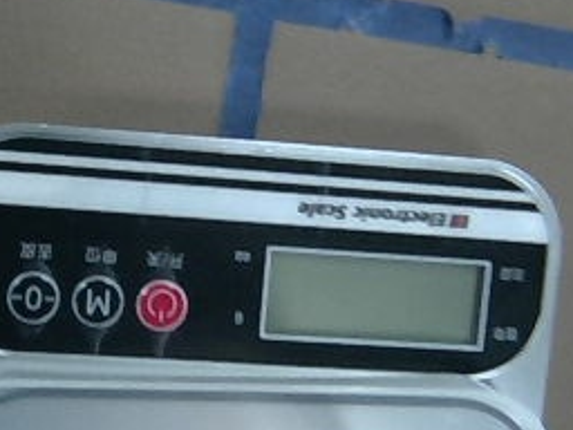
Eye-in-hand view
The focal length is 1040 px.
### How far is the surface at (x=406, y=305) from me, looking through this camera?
9.9 inches.

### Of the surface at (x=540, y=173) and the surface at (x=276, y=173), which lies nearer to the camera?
The surface at (x=276, y=173).

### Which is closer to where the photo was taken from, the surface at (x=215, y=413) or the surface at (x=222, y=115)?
The surface at (x=215, y=413).

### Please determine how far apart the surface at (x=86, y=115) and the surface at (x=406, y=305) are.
3.5 inches.

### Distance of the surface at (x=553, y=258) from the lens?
10.3 inches.

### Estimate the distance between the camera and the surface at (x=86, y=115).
9.9 inches.

